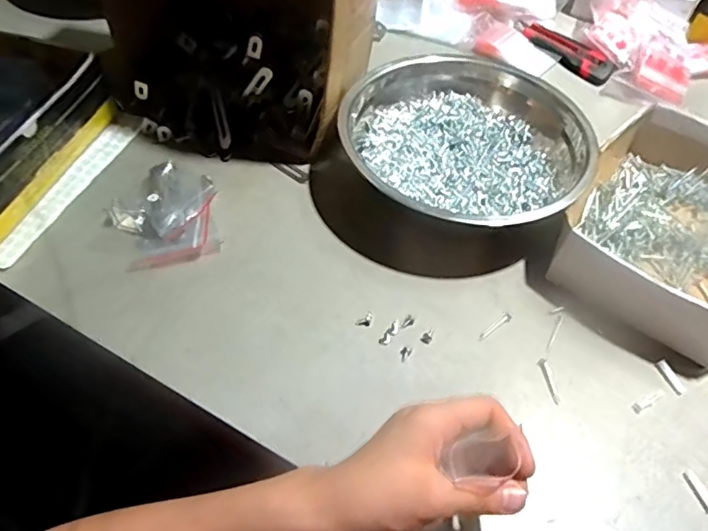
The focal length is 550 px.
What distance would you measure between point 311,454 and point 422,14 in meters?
0.61

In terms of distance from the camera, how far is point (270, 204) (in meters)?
0.54

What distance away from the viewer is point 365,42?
570 millimetres

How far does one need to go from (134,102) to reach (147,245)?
20.0 cm

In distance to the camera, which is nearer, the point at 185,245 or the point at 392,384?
the point at 392,384

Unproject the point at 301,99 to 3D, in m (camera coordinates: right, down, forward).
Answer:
(-0.052, -0.166, 0.552)

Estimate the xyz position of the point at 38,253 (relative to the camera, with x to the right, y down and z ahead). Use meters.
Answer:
(-0.282, -0.011, 0.492)

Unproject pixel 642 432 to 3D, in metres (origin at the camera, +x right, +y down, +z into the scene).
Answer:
(0.225, 0.130, 0.430)

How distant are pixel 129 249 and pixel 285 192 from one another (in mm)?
158

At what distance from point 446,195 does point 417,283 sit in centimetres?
10.3

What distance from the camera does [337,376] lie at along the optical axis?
44.5 centimetres

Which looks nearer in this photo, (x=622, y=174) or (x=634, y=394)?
(x=634, y=394)

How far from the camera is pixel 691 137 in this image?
57.8 centimetres

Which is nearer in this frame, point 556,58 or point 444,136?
point 444,136

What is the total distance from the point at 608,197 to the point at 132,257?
0.47m

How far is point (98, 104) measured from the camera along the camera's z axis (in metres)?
0.57

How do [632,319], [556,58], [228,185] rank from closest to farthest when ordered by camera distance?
[632,319] → [228,185] → [556,58]

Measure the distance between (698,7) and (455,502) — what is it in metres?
0.76

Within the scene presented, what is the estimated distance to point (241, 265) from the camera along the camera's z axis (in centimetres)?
49.4

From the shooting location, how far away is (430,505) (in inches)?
12.15

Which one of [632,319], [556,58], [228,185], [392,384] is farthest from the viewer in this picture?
[556,58]

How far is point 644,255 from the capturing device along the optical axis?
1.736 feet

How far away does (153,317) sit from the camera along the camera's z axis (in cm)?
45.9
